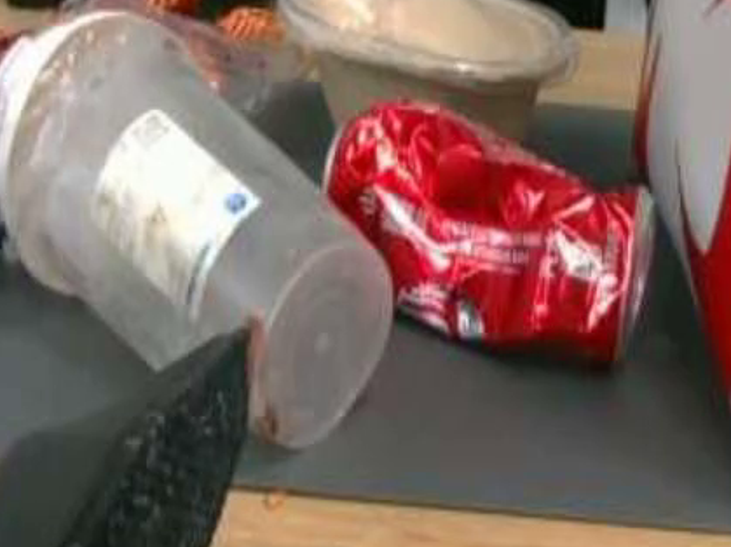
From this vantage point, how far off is the spot at [416, 459] in centimetres?
I'd say 28.7 centimeters.
Estimate how far from the lens the spot at [222, 183] is. Give it in centimetres.
Maybe 30.0 centimeters.
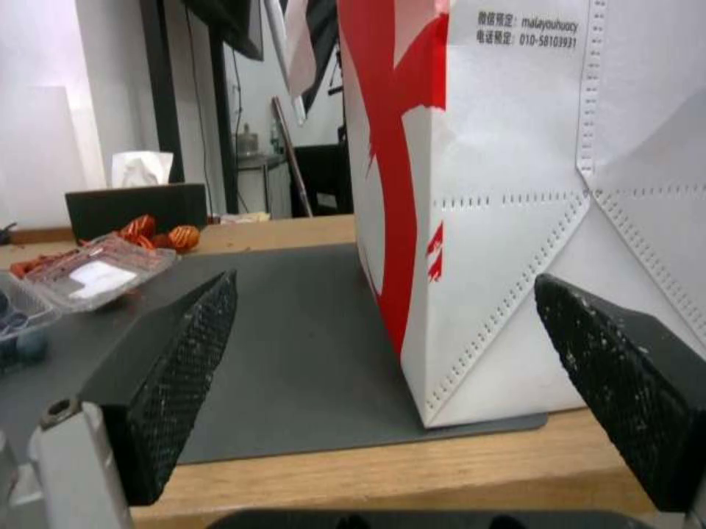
From this vantage point, how far off is the spot at [421, 308] in centimetres?
I'd say 19.3 centimeters.
Estimate how far from the lens the spot at [571, 98] is. Give it in centimetres.
Maybe 17.1 centimeters.
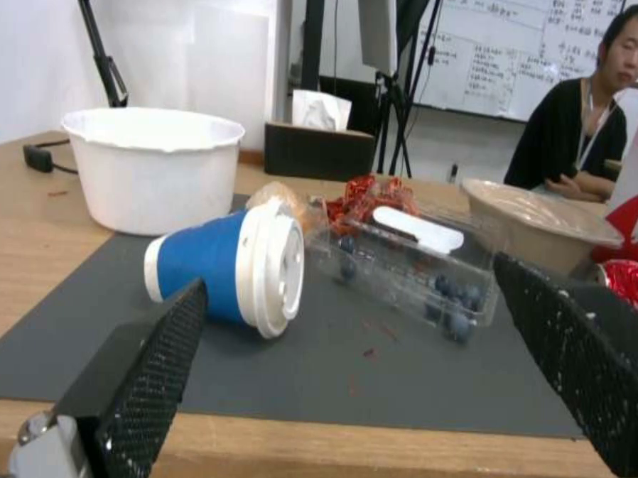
From this vantage point, how far off is the beige bowl near [541, 226] in centimetres?
I'd say 41.3 centimeters.
Estimate how far from the lens the spot at [599, 386] is. Give it in centimetres.
Maybe 7.4 centimeters.
